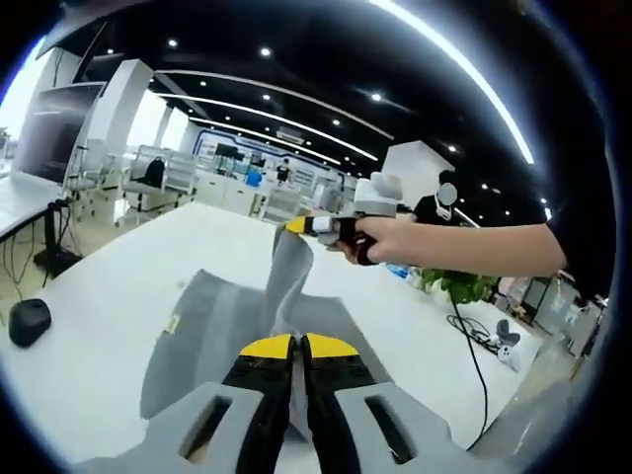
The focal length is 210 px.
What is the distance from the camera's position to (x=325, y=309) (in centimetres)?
48.3

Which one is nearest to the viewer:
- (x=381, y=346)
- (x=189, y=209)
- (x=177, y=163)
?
(x=381, y=346)

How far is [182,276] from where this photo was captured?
38.5 centimetres

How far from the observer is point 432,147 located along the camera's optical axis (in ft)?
11.289

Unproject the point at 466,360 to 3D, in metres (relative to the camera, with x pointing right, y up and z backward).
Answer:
(0.456, -0.348, -0.388)

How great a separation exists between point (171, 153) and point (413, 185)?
382.2 cm

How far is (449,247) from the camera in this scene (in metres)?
0.200

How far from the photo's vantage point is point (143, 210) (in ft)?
7.588

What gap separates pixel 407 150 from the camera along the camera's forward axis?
355.7 cm

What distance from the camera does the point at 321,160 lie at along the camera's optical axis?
5639mm

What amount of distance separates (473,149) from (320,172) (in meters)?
4.043

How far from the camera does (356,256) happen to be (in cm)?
31.3

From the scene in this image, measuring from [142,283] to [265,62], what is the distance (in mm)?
3878

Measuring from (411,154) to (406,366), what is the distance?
3999 millimetres

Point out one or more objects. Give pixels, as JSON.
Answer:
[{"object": "white table", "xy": [118, 296]}]

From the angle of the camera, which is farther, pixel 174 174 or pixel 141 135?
pixel 141 135

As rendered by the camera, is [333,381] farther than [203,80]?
No

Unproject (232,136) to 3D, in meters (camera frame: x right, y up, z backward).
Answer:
(-2.240, 3.071, -5.441)
